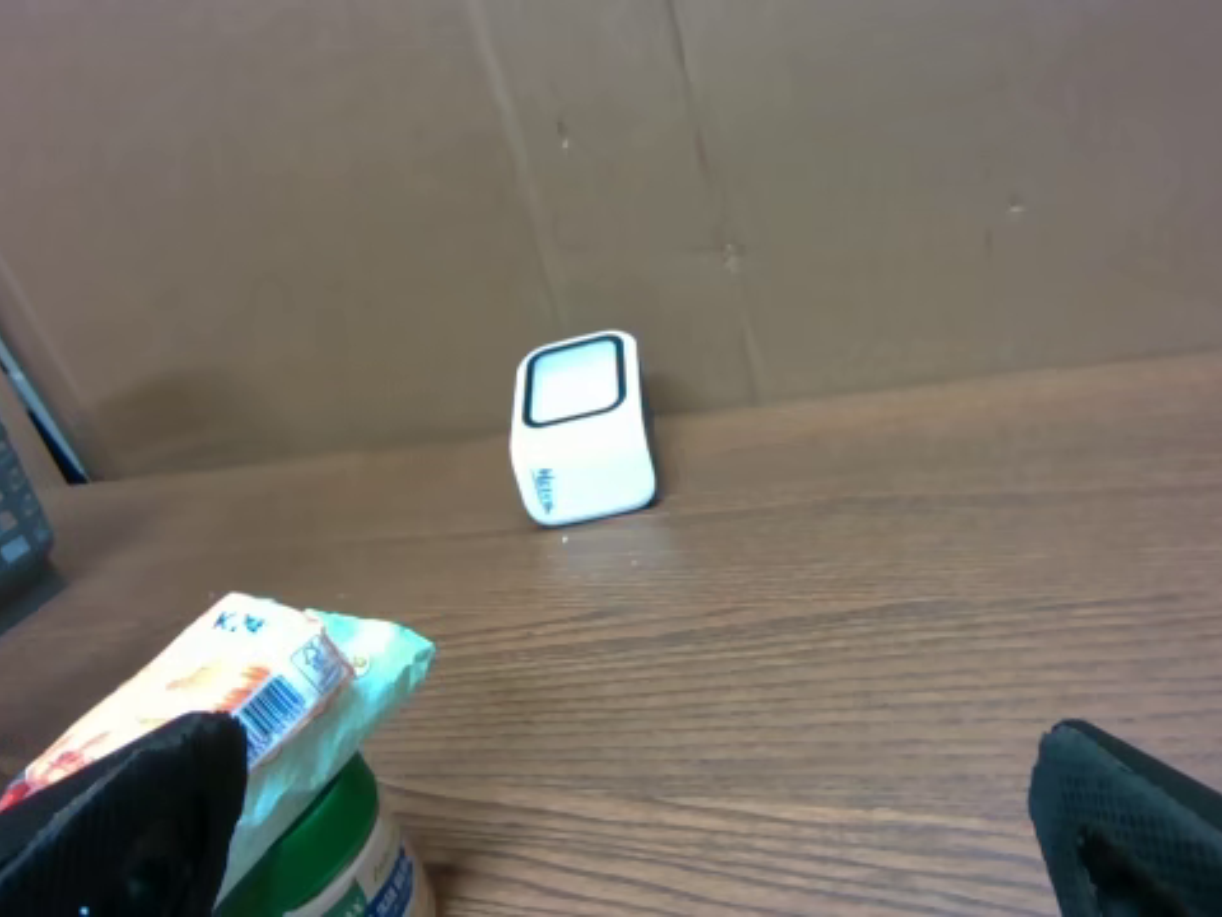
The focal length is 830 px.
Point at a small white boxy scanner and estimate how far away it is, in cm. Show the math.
Position in the image: (584, 462)
Edges: (513, 439), (646, 418)
Apparent span = √((646 - 513)² + (439 - 418)²) = 135 px
Real span ≈ 8.9 cm
Distance = focal length × real span / apparent span = 830 × 8.9 / 135 = 54.7 cm
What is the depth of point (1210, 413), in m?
0.475
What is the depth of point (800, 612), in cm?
40.9
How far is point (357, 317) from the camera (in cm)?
74.0
